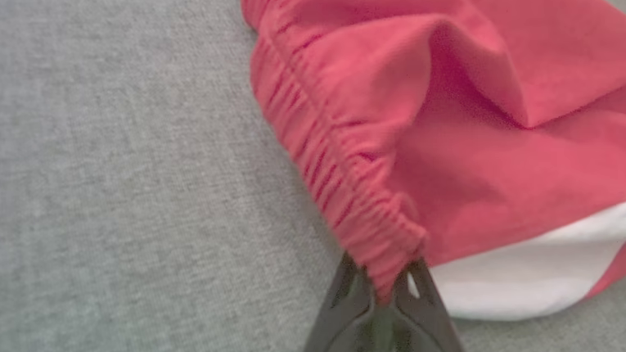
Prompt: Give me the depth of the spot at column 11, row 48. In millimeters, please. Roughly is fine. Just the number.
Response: 122

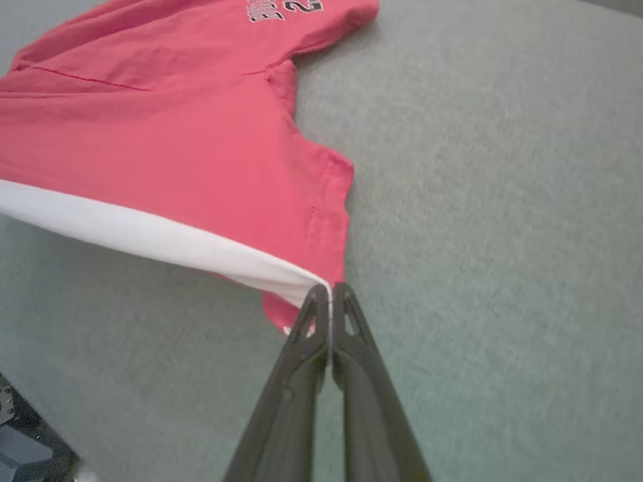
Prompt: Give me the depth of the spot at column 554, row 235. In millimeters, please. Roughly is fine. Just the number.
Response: 180

